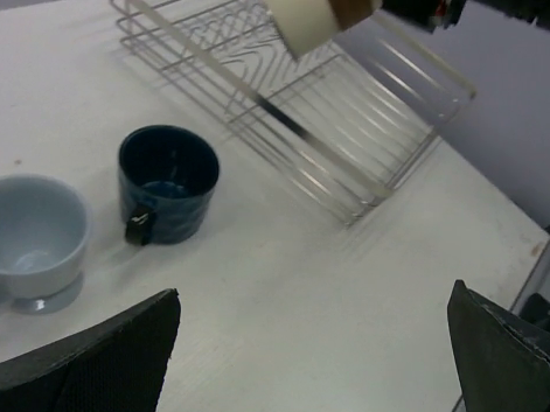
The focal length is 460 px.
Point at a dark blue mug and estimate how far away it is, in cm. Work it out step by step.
Position in the image: (168, 173)
Opposite edges: (169, 126), (169, 243)
Span in the image = 243 - 126 = 117 px
Real span ≈ 11.3 cm
Depth = focal length × real span / span in the image = 460 × 11.3 / 117 = 44.4 cm
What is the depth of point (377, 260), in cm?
55.8
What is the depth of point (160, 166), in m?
0.465
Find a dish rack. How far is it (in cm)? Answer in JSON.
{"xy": [345, 118], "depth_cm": 67.7}
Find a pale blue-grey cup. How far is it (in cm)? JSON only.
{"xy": [22, 223], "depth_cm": 35.6}
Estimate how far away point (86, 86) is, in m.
0.520
